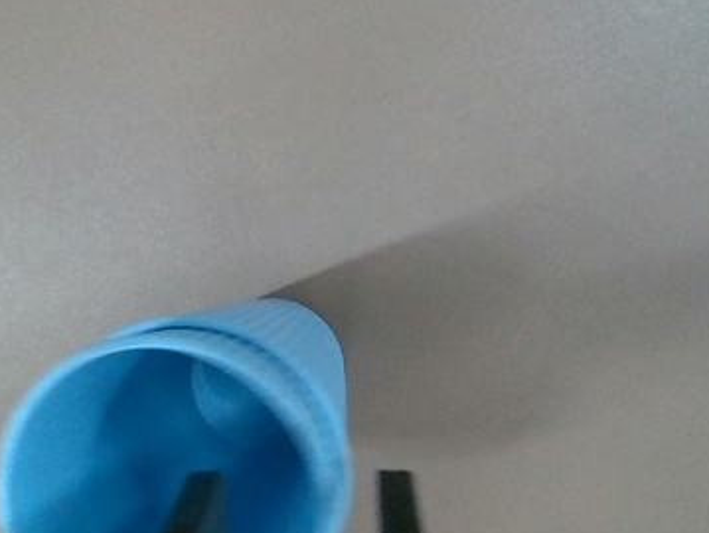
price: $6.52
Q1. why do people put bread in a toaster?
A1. to make it warm, brown and crispy.

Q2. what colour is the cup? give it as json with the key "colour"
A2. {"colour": "blue"}

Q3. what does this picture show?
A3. a blue cup on a plain grey surface, seen from above with dark gripper tips at the bottom edge.

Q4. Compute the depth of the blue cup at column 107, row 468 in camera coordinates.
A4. approx. 8.2 inches

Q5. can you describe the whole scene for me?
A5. a blue cup with a ridged outside is at the lower left, with its open top facing the camera. it casts a soft shadow to the right across a plain greyish surface. two dark, blurry gripper tips poke in at the bottom edge.

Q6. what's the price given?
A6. $6.52

